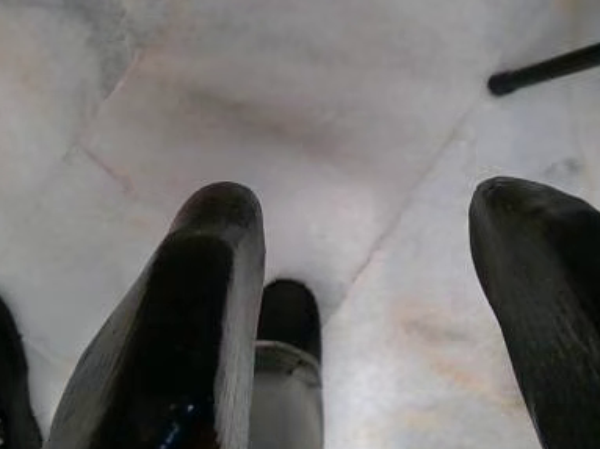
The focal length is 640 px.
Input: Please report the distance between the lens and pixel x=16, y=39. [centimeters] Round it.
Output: 67
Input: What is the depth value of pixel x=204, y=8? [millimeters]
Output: 663
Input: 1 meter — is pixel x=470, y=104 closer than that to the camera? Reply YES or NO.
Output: YES
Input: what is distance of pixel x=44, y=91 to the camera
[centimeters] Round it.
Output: 66
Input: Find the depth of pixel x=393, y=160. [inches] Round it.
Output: 26
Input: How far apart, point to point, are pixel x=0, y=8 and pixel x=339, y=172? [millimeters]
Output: 410
